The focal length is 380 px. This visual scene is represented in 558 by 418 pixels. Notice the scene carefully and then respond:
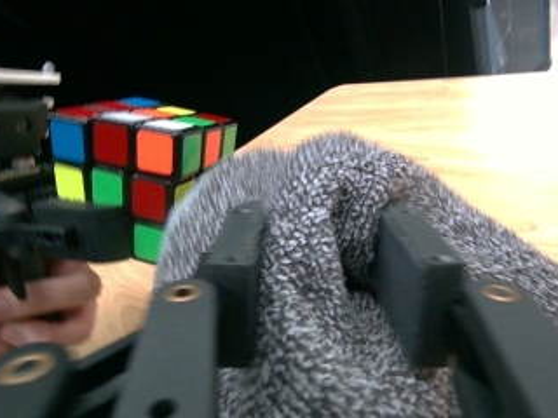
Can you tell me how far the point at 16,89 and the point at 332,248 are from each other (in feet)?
0.66

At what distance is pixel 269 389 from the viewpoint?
0.07 meters

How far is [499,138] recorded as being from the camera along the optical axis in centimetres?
33.3

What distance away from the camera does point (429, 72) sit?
1291 mm

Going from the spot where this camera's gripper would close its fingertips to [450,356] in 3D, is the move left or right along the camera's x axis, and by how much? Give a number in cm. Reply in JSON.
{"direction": "right", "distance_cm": 2.2}

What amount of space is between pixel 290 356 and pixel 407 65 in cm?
141.9

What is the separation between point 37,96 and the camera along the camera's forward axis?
213 mm

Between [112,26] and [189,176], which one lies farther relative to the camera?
[112,26]

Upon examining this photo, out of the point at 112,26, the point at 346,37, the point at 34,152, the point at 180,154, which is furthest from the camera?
the point at 346,37

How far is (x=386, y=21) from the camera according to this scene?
1254 millimetres

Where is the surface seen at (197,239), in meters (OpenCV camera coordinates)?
(-0.022, 0.008, 0.102)

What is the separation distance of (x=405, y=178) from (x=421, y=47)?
4.413 ft

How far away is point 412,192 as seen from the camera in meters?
0.11

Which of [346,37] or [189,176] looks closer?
[189,176]

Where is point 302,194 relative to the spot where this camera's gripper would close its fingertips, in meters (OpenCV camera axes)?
(-0.006, -0.010, -0.016)

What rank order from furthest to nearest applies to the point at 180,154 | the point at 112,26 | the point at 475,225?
the point at 112,26 > the point at 180,154 > the point at 475,225

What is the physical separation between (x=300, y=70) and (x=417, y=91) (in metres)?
0.92

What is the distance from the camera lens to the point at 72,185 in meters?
0.15

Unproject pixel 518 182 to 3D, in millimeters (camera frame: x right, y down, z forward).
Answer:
(180, -20, 278)

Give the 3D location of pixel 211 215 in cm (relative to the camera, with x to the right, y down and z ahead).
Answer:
(-1.9, 0.2, 10.8)

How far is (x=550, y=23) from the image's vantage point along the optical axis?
5.014ft

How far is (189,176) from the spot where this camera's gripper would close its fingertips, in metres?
0.06

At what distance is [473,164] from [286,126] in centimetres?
31.8

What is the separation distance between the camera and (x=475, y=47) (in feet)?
4.08

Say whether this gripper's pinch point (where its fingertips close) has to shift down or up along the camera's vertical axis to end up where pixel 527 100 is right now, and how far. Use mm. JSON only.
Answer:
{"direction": "up", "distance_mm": 115}

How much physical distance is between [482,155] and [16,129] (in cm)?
33.6

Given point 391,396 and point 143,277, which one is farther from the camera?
point 143,277
